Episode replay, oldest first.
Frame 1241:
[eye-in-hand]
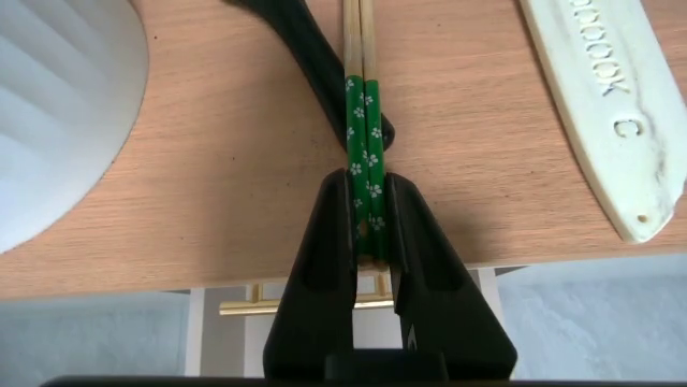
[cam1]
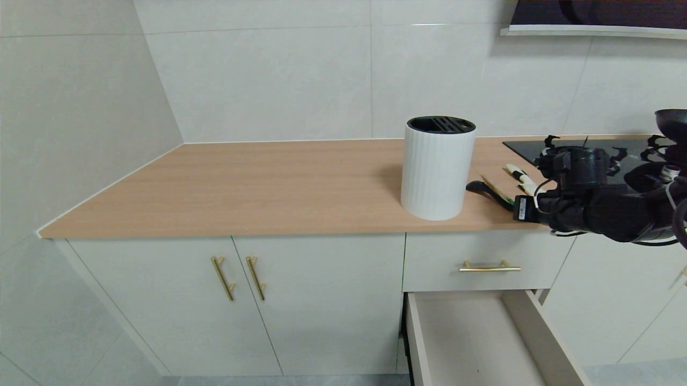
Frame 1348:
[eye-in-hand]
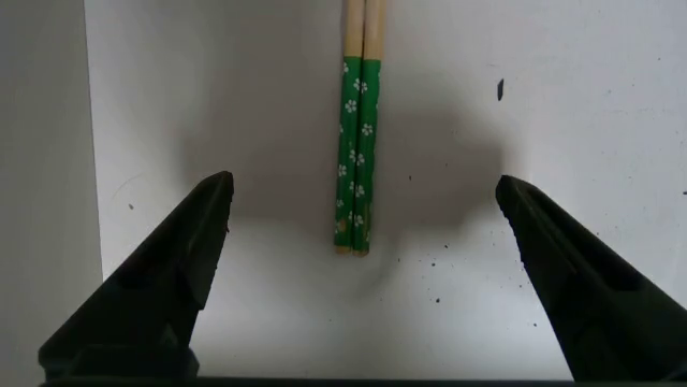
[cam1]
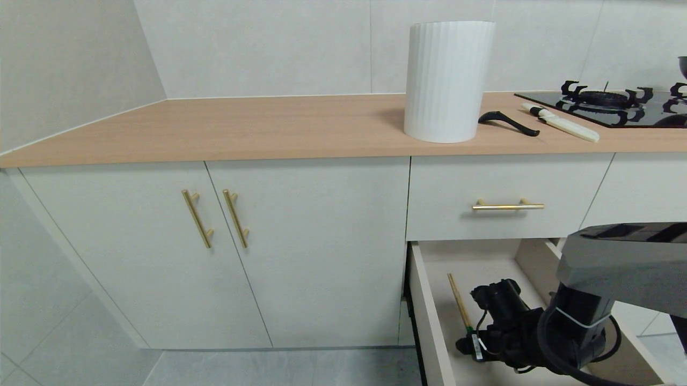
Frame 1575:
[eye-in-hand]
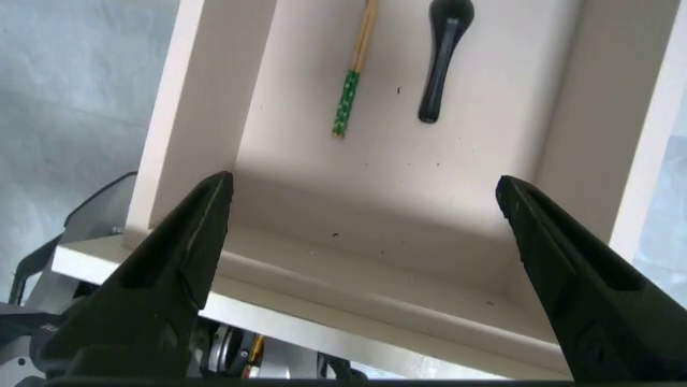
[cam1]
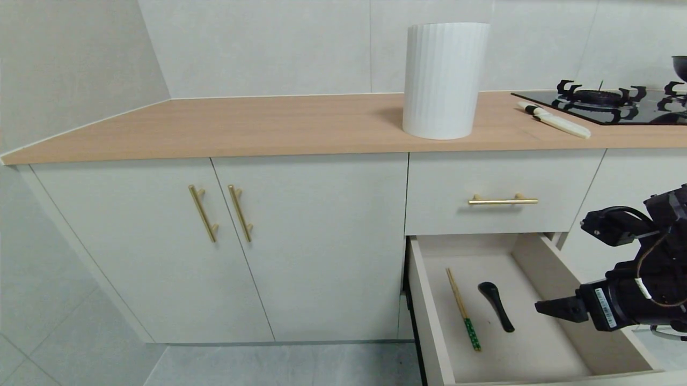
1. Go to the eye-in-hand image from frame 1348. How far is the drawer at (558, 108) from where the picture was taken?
13.0 centimetres.
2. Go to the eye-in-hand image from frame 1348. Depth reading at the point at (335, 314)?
15.1 centimetres.
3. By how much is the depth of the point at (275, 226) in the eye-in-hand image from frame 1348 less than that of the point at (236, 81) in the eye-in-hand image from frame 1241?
3.8 centimetres.
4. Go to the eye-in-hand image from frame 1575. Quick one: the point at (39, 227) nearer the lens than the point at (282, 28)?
No.
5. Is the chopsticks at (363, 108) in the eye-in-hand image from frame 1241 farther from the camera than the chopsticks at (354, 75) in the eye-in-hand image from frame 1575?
No.
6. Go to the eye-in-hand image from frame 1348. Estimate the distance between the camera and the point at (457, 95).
13.0 centimetres.
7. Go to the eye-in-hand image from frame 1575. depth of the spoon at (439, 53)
34.5 centimetres.
